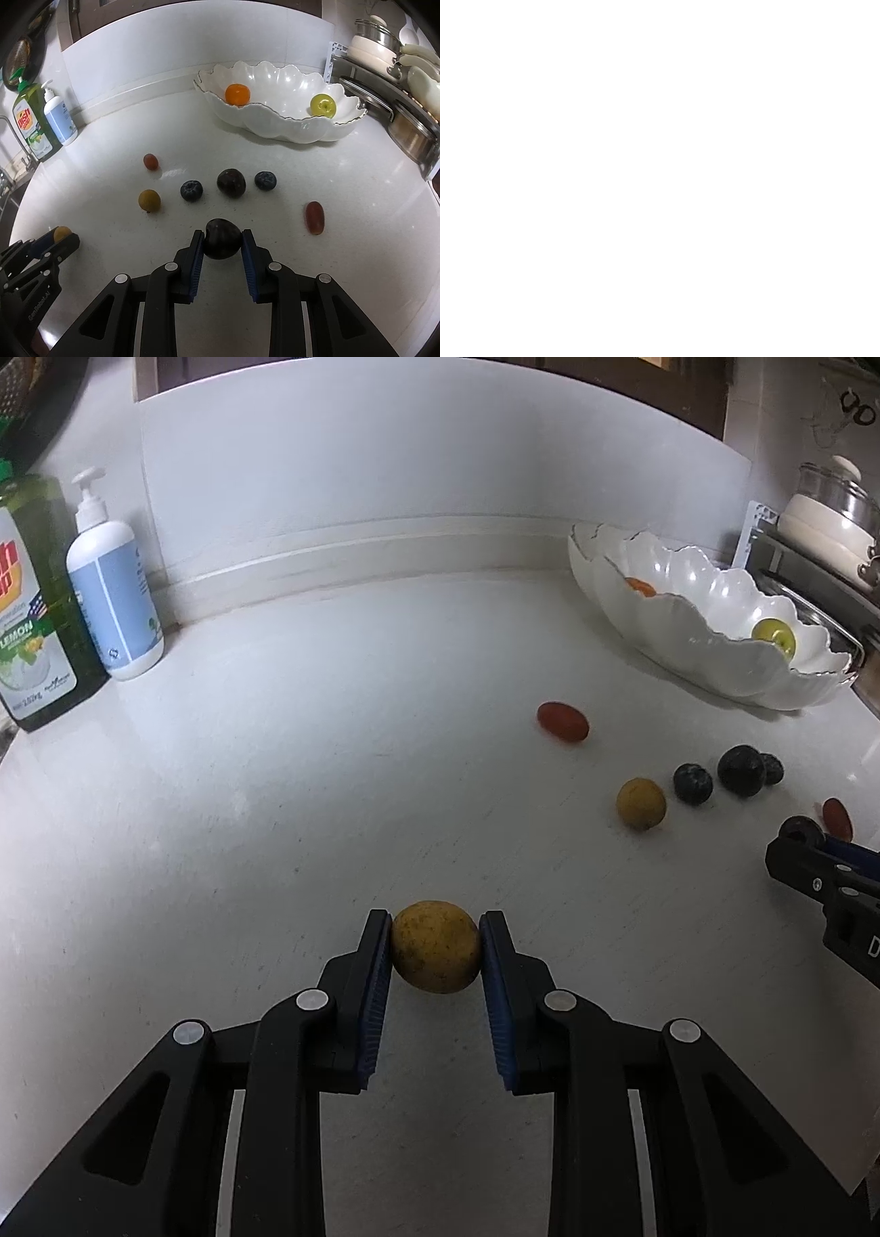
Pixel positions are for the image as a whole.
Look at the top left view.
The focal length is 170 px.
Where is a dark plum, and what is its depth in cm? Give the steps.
Pixel: (231, 183)
Edge pixels: (220, 173), (244, 192)
Span in pixels = √((244 − 220)² + (192 − 173)²) = 31 px
Physical span ≈ 2.8 cm
Depth = focal length × physical span / span in pixels = 170 × 2.8 / 31 = 15.4 cm
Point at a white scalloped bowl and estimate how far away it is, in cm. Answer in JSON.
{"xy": [278, 126], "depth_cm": 16.1}
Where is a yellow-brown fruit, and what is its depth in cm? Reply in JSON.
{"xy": [149, 200], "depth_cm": 14.8}
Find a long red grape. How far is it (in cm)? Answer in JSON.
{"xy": [315, 217], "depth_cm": 13.3}
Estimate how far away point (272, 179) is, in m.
0.162
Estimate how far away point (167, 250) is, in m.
0.136
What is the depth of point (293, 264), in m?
0.122
